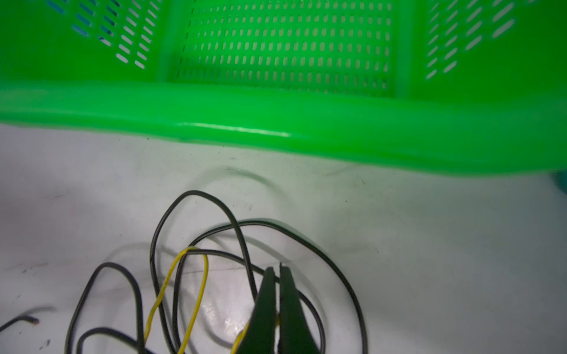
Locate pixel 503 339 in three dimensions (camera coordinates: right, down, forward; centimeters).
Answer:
(12.3, 8.7, 10.8)

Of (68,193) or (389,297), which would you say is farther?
(68,193)

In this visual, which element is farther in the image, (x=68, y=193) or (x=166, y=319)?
(x=68, y=193)

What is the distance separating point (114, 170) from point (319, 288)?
7.24 inches

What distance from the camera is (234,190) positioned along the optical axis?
14.7cm

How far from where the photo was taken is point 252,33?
162 mm

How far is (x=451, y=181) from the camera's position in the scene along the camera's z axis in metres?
0.124

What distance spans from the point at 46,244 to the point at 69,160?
0.223 feet

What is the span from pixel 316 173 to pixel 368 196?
0.121ft

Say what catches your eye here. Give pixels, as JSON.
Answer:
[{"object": "yellow cable", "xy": [199, 300]}]

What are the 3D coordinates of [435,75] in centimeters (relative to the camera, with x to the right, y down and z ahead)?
(9.3, -5.2, 11.6)

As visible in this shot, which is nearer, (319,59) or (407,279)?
(407,279)

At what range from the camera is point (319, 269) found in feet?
0.422

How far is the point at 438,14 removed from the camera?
0.397ft

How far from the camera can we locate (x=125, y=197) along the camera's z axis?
16.1cm

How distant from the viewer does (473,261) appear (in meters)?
0.116

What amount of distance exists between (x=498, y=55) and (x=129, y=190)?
23.4 centimetres

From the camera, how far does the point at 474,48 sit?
0.095 meters
